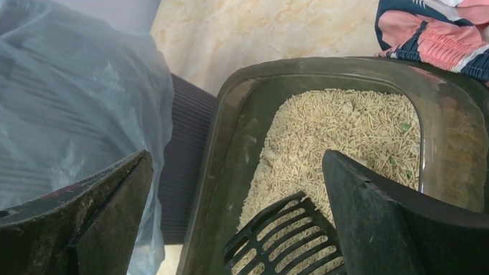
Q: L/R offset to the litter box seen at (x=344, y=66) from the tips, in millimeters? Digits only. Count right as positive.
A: 72
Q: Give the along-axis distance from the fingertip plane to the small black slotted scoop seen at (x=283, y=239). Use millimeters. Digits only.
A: 16
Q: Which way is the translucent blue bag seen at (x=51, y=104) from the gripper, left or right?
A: left
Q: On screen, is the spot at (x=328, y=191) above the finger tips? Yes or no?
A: no
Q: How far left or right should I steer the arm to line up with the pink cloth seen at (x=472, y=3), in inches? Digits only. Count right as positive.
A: 6.4
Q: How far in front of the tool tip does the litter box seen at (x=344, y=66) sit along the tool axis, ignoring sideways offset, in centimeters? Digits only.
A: 8.4
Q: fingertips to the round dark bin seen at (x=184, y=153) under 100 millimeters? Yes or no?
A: no
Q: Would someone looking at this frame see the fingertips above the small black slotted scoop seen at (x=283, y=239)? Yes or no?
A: yes
